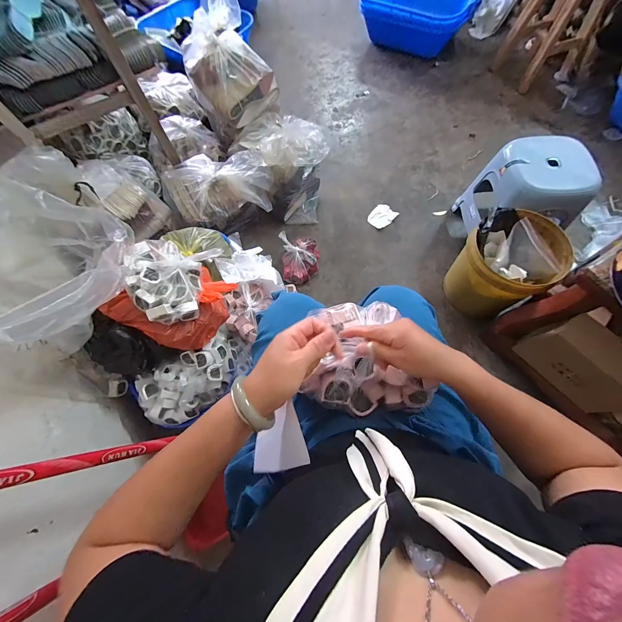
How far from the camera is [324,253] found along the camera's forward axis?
1.198 m

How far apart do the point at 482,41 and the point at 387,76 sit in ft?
2.052

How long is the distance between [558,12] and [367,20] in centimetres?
103.5

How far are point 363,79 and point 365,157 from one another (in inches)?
27.01

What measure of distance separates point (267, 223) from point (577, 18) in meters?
1.964

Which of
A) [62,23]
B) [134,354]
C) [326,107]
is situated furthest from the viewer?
[326,107]

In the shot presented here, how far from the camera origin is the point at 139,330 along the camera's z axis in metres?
0.691

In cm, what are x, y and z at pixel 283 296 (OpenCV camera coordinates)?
(-6.2, -3.2, 61.0)

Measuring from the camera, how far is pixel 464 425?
0.461 m

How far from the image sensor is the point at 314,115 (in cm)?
158.8

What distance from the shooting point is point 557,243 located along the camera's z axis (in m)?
0.861

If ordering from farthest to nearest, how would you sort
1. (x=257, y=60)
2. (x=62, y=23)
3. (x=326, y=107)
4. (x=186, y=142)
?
1. (x=326, y=107)
2. (x=186, y=142)
3. (x=257, y=60)
4. (x=62, y=23)

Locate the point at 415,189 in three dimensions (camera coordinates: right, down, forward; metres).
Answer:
(0.502, -0.586, 1.328)

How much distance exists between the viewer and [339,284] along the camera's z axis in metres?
1.175

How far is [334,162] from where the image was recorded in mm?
1440

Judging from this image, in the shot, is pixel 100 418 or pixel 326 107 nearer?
pixel 100 418

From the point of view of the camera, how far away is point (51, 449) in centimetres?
57.3

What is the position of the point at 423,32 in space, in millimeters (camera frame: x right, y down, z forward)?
(697, -1730, 1716)

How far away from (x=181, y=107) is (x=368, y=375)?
170.0 cm

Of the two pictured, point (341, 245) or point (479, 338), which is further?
point (341, 245)

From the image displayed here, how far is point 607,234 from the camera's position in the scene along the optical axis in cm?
118.5

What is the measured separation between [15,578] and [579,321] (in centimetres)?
122.2

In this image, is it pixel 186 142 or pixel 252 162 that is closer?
pixel 252 162
